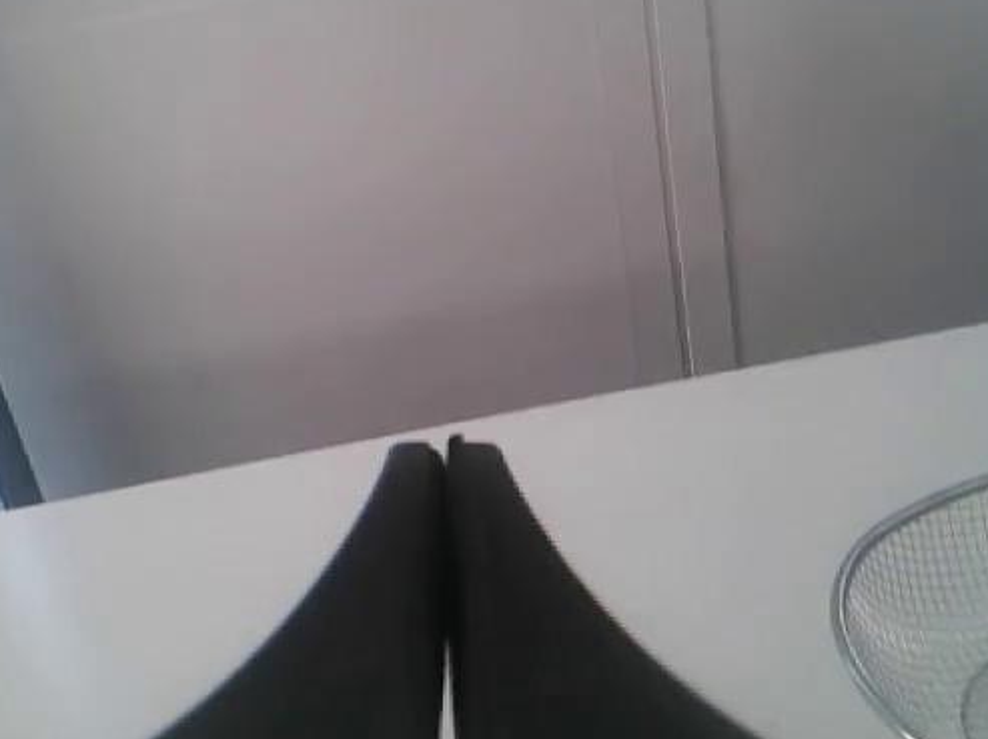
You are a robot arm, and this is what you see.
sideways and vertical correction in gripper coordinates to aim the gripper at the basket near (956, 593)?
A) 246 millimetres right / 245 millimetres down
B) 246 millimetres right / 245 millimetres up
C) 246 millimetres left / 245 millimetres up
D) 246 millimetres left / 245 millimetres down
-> A)
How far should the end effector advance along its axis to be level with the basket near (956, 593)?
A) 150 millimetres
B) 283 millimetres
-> B)
